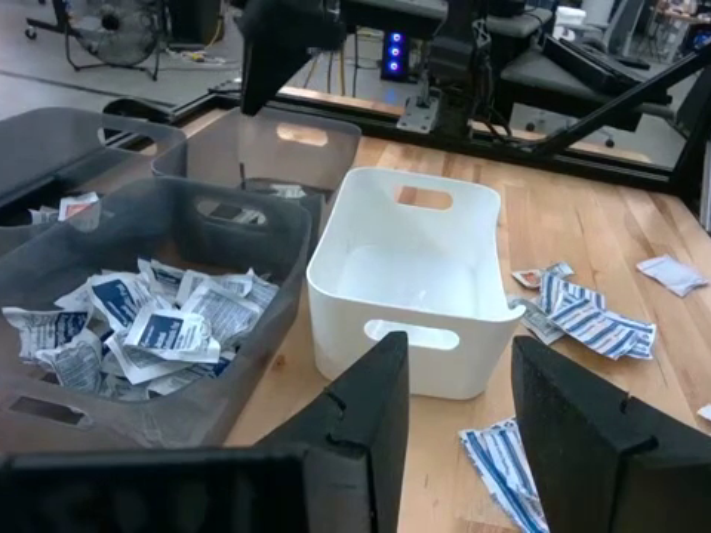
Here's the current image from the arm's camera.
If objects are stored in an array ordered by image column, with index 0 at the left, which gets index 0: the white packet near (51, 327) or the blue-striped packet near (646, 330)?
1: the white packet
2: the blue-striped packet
1
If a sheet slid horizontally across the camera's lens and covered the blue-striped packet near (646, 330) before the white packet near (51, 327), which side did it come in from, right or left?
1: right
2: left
1
